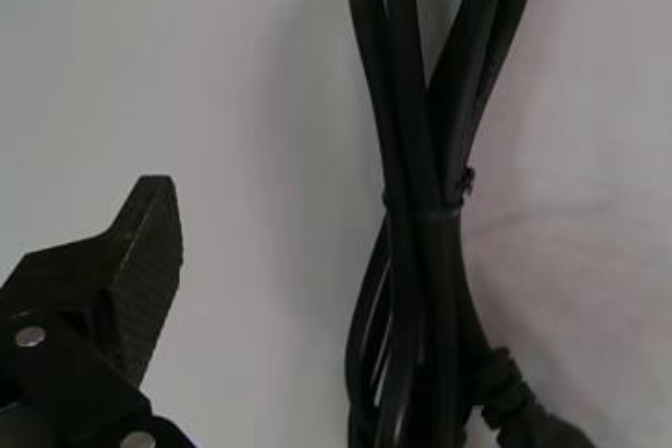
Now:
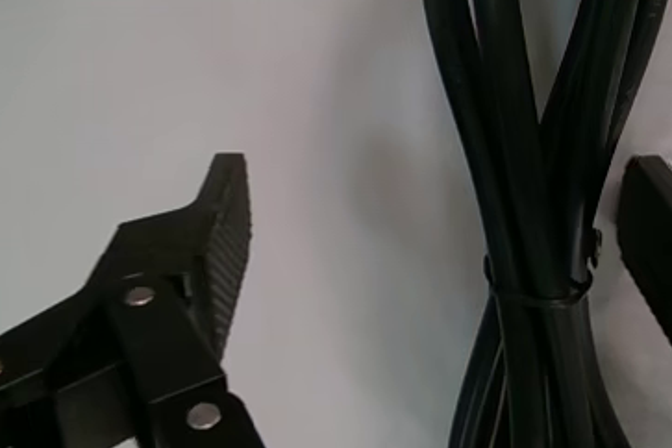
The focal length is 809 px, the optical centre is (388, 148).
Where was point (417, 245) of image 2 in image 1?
[337, 184]
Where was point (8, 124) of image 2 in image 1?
[2, 71]
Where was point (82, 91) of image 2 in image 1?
[69, 45]
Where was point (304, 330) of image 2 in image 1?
[241, 256]
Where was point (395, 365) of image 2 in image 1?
[314, 287]
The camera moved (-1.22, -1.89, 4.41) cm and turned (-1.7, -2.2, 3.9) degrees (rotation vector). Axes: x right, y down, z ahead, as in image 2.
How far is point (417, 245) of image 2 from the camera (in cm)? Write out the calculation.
In image 1: (337, 184)
Lens distortion: small
Corrected for the turn = (337, 184) rotated by (1.7, 2.2, -3.9) degrees = (370, 162)
Parallax in y = 162 - 245 = -83 px
Pixels from centre = 162 - 148 = 14 px
Depth = (focal length * move down - pixels from centre * move ahead) / parallax = (809 * (-1.89) - 14 * 4.41) / (-83) = (-1529.01 - 61.74) / (-83) = -1590.75 / (-83) = 19.2 cm
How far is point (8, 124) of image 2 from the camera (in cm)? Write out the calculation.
In image 1: (2, 71)
Lens distortion: small
Corrected for the turn = (2, 71) rotated by (1.7, 2.2, -3.9) degrees = (33, 73)
Parallax in y = 73 - 124 = -51 px
Pixels from centre = 73 - 148 = -75 px
Depth = (focal length * move down - pixels from centre * move ahead) / parallax = (809 * (-1.89) - (-75) * 4.41) / (-51) = (-1529.01 - (-330.75)) / (-51) = -1198.26 / (-51) = 23.5 cm
